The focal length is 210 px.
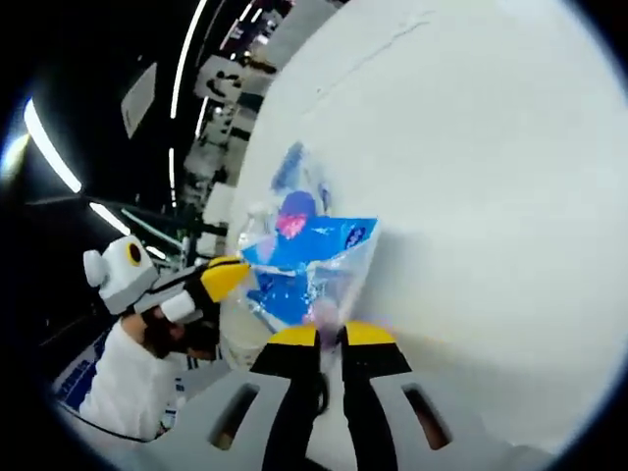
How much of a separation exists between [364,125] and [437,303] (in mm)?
186

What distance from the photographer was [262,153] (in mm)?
530

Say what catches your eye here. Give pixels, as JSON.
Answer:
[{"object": "small blue pack", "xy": [314, 244]}]

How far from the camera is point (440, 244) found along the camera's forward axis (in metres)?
0.12

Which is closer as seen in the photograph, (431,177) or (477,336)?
(477,336)

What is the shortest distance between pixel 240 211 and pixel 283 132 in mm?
266

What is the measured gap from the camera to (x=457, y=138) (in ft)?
0.38

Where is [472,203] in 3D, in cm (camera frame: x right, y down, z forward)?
(9.0, -1.5, 10.4)

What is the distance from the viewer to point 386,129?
17.6cm

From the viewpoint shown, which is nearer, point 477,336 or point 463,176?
point 477,336

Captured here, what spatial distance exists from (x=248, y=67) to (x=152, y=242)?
12.466 feet

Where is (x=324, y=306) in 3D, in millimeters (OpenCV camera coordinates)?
(-1, 40, 103)

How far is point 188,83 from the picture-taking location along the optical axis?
2.64 m

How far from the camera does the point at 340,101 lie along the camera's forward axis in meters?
0.25

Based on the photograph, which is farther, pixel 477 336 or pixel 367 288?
pixel 367 288

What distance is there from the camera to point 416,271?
0.13m

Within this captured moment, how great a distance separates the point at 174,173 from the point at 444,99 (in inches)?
214.13

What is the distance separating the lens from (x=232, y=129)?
11.513 feet
